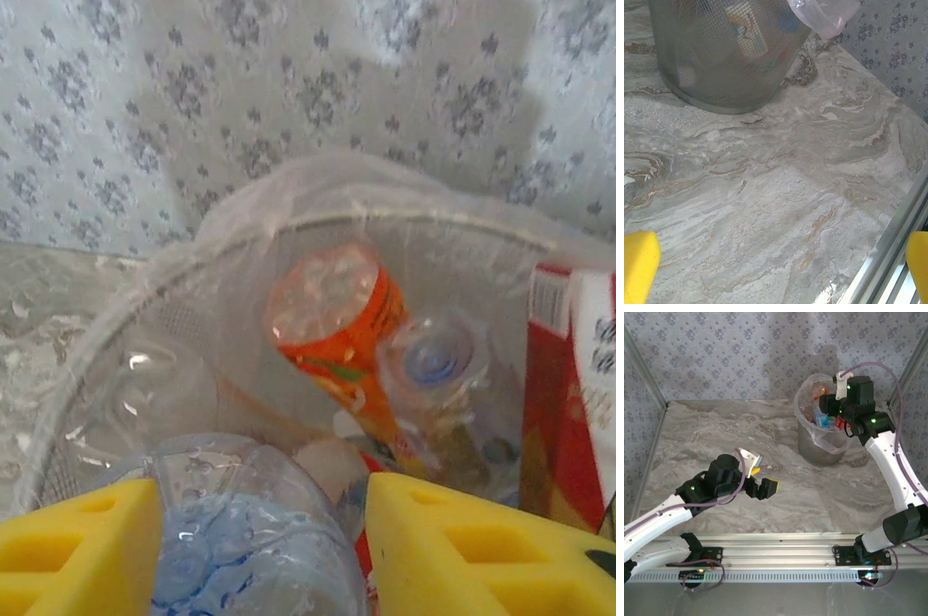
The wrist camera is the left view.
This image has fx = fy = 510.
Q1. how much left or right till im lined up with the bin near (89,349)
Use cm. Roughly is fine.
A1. 7 cm left

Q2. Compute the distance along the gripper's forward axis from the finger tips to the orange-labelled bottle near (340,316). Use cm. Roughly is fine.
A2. 13 cm

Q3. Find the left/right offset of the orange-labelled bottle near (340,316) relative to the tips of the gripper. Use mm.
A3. 35 mm right

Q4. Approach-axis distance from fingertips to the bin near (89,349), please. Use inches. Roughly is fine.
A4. 4 in

